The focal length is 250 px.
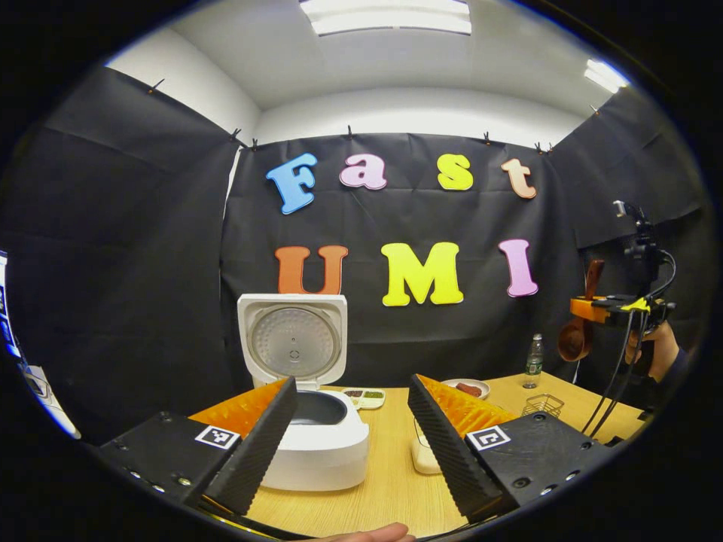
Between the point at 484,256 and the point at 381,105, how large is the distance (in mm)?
1640

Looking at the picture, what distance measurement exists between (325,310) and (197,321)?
65.0cm

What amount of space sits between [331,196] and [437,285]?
2.082ft

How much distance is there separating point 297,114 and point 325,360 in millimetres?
2157

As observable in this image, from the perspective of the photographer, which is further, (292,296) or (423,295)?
(423,295)

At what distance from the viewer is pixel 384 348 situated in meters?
0.890

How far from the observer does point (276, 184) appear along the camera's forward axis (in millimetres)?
1046

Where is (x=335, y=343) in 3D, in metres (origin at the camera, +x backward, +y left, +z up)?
(-0.486, 0.055, -0.175)

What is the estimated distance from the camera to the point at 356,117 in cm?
153.9

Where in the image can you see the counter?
(394,481)

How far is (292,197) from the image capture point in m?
1.036

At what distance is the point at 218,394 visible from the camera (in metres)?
0.752

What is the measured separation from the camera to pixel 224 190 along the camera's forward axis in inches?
37.19

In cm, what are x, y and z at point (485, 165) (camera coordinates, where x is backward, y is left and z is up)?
(-97.1, -61.3, 59.5)

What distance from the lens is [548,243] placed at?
32.98 inches

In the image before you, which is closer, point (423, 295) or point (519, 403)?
point (519, 403)

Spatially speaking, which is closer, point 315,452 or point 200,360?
point 315,452

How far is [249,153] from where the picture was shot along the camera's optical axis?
3.513ft

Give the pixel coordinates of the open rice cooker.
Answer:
(307, 421)
